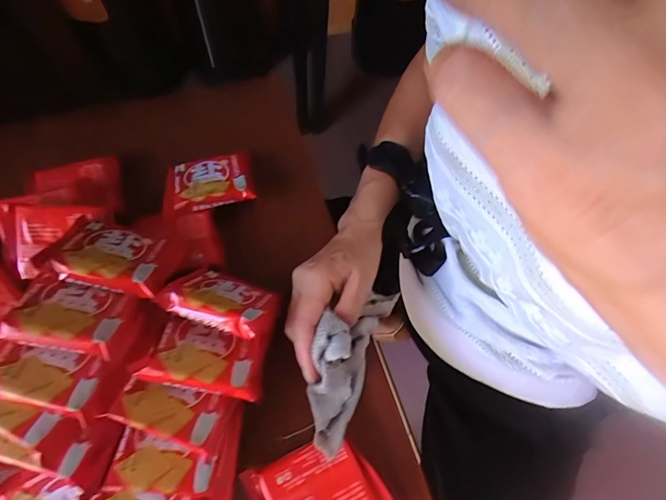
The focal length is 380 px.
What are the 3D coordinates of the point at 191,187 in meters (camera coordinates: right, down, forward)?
(-0.141, -0.062, 0.378)

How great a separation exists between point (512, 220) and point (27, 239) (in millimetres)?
400

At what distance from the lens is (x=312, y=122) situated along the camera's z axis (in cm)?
109.6

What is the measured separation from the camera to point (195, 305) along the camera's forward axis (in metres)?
0.294

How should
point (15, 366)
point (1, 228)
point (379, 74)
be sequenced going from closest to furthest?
point (15, 366), point (1, 228), point (379, 74)

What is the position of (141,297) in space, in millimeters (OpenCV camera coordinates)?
(-153, 38, 304)

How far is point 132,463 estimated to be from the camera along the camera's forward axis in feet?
0.890

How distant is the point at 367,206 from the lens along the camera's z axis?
1.215 feet

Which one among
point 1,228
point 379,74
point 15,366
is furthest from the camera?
point 379,74

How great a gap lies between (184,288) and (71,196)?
17.6 cm

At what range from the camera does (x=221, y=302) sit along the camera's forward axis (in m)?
0.304

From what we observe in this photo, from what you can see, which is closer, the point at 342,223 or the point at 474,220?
the point at 474,220

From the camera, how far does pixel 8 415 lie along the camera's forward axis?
10.48 inches

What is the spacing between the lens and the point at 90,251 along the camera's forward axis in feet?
1.004

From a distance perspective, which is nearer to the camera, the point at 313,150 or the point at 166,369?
the point at 166,369

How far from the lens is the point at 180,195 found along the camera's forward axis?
376 millimetres

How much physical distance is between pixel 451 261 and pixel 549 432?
0.691 ft

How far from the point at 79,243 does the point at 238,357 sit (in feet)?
0.520

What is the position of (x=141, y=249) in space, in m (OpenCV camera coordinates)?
(-0.165, 0.000, 0.328)

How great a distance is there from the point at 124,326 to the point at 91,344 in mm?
24

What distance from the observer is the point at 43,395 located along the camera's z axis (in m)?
0.265

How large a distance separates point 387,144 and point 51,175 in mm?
353

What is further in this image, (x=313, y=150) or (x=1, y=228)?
(x=313, y=150)
